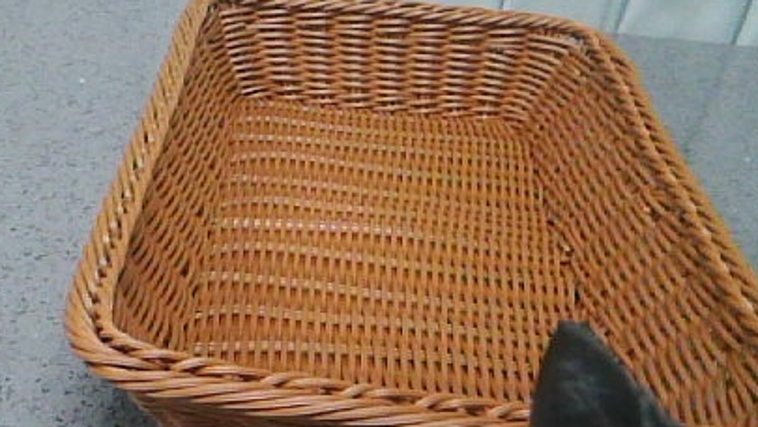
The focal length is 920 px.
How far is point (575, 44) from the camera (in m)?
0.522
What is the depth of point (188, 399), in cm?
26.7
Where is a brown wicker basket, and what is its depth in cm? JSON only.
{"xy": [367, 195], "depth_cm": 46.5}
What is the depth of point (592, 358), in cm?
9.3
